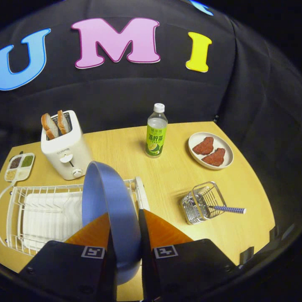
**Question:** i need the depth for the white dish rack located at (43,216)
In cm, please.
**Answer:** 25.9cm.

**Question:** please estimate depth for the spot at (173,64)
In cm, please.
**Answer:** 49.9cm.

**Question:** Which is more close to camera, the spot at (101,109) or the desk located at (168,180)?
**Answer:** The desk located at (168,180).

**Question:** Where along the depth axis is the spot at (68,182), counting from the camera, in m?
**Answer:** 0.366m.

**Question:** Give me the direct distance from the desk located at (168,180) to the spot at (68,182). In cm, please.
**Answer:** 32.0cm.

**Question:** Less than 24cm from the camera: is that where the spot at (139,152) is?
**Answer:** Nope.

